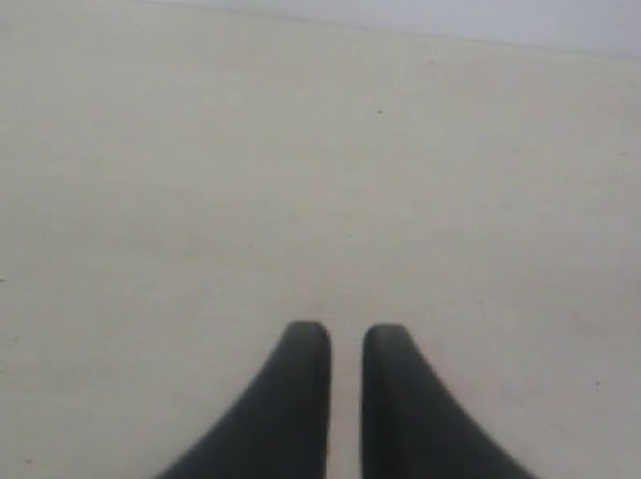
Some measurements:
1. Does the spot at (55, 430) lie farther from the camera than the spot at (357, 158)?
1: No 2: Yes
1
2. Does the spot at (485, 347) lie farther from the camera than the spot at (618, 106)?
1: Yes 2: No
2
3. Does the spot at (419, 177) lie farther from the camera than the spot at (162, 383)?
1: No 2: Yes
2
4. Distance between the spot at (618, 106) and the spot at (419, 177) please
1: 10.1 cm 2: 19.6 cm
2
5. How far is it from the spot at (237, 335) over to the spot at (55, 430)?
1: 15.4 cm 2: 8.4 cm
2
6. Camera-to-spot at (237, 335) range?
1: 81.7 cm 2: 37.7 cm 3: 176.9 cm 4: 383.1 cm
2
